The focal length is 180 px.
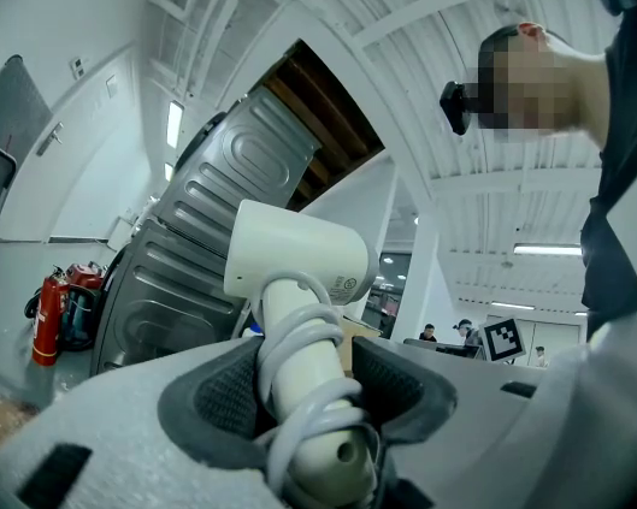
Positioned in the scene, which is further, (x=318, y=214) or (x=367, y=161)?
(x=318, y=214)

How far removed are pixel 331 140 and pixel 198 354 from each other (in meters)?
1.996

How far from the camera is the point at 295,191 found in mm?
2036

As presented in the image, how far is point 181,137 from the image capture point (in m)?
2.171

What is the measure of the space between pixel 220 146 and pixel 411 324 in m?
2.092

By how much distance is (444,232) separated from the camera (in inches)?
106.87

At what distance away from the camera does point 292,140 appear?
850 millimetres

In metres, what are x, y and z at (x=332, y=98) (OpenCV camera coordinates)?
(0.148, -1.400, 1.309)

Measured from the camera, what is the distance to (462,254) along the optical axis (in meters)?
2.963

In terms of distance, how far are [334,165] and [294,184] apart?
1191 millimetres

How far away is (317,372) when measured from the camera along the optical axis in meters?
0.073

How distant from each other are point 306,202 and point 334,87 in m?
1.267

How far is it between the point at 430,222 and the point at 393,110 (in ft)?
4.595

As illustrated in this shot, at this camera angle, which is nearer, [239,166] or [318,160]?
[239,166]

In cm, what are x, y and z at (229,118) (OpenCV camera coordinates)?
(-38.2, -59.5, 61.9)

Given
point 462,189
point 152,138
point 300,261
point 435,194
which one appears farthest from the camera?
point 152,138

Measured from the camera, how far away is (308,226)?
0.374ft

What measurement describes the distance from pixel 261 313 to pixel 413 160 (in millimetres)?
1956

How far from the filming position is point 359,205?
176.9cm

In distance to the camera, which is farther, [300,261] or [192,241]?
[192,241]

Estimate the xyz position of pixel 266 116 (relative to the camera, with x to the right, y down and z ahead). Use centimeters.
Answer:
(-24.7, -68.3, 73.3)

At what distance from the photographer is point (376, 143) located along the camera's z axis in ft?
5.637

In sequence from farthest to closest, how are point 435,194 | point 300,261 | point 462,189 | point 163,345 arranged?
1. point 435,194
2. point 462,189
3. point 163,345
4. point 300,261
